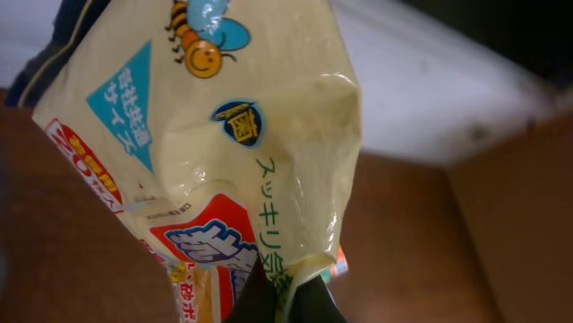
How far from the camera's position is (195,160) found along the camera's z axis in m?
0.113

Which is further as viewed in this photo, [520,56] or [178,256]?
[520,56]

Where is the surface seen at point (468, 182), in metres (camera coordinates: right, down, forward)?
(0.679, 0.076, 1.084)

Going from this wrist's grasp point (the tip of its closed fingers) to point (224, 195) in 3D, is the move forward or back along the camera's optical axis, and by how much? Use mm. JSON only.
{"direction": "forward", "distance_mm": 19}

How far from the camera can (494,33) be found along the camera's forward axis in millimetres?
540

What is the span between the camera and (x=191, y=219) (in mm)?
119

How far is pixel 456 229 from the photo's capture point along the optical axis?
100.8 cm

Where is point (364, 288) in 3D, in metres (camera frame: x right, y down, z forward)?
(0.185, 0.304, 0.698)

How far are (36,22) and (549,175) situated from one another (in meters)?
1.292

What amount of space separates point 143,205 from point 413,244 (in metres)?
0.880

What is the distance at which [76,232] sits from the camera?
1.509ft

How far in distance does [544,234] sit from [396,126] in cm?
59.8

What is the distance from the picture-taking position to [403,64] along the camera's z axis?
0.581 m

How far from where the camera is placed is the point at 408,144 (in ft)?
2.953

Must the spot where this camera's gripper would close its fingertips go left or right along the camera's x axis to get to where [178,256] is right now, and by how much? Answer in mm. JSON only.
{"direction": "left", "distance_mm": 47}

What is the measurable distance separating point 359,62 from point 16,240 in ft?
2.071

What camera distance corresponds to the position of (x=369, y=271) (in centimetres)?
72.7

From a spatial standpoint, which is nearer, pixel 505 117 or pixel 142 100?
pixel 142 100

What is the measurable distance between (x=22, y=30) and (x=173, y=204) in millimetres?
503

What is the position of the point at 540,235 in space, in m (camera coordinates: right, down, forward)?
(0.785, 0.227, 0.894)

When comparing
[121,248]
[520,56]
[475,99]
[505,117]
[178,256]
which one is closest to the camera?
[178,256]

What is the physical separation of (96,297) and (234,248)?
45.1 cm

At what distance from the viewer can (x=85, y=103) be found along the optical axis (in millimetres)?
120

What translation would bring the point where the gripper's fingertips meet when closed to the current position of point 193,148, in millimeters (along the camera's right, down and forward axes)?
(-35, -39, 16)

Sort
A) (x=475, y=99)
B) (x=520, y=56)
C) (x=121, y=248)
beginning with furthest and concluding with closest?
(x=475, y=99), (x=520, y=56), (x=121, y=248)

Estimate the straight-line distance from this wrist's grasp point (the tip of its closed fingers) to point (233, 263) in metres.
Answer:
0.034

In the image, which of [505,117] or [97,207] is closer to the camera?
[97,207]
